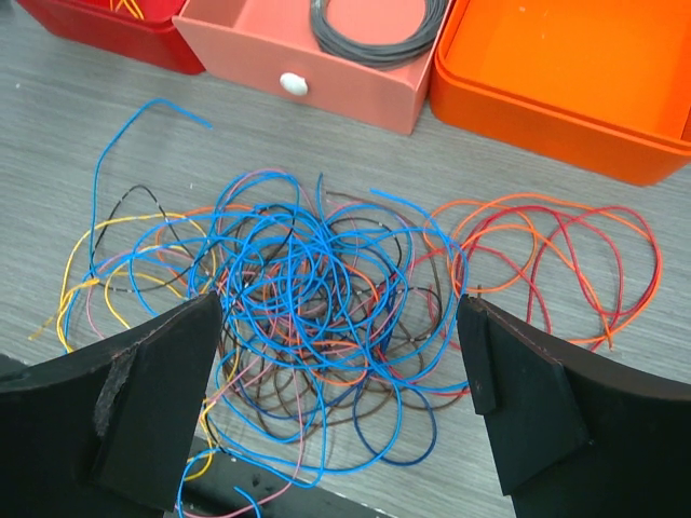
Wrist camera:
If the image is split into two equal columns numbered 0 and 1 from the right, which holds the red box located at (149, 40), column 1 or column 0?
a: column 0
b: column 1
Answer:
b: column 1
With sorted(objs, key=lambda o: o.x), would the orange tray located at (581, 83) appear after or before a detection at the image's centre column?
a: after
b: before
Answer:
a: after
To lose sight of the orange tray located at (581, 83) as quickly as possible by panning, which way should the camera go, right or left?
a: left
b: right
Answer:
a: left
